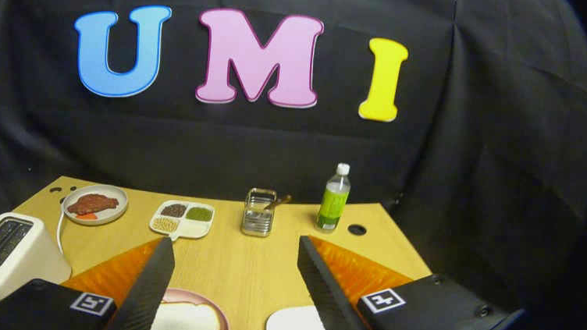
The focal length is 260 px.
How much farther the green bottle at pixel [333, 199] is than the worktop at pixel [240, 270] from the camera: 5.4 inches.
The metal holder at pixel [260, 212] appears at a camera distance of 25.5 inches.
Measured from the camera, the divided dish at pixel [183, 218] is 24.9 inches away.
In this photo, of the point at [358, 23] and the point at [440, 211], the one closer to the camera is the point at [358, 23].
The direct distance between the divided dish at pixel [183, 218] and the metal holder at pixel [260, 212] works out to 8.3 inches.
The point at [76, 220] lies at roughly 19.5 inches from the camera.
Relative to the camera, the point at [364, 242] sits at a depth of 26.6 inches.
